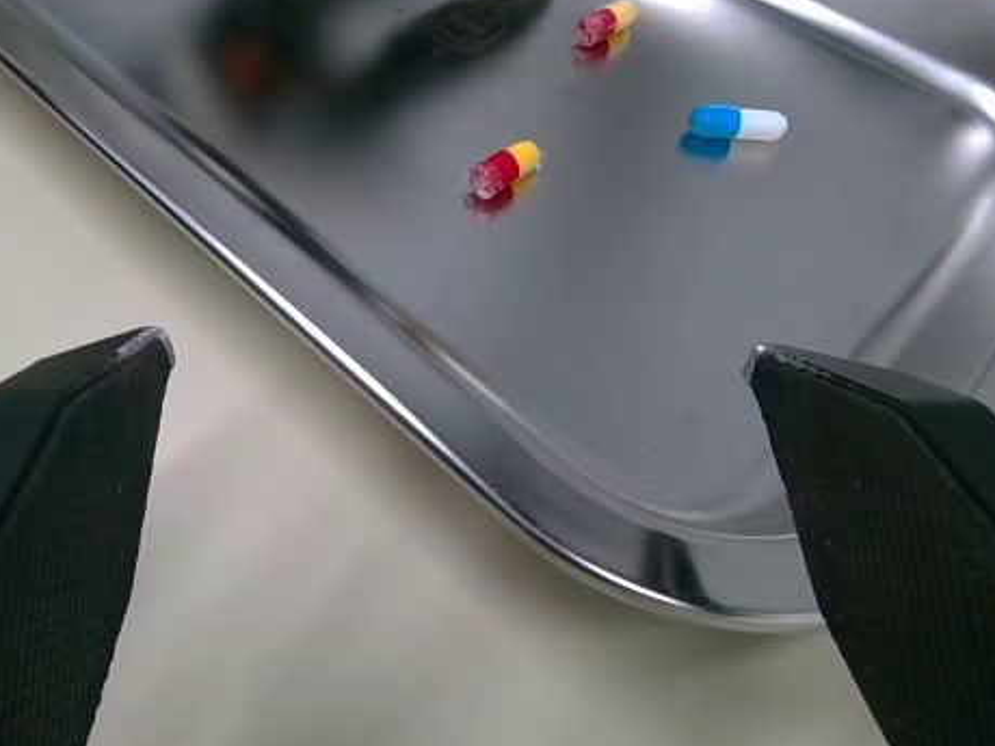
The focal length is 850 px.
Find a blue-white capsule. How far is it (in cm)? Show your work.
Location: (712, 120)
Edges: (690, 118), (785, 129)
Size in the image = √((785 - 690)² + (129 - 118)²) = 96 px
Physical size ≈ 2.4 cm
Distance from the camera = focal length × physical size / size in the image = 850 × 2.4 / 96 = 21.2 cm
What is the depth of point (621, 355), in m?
0.162
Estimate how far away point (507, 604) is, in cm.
13.1
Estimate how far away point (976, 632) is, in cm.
6.3
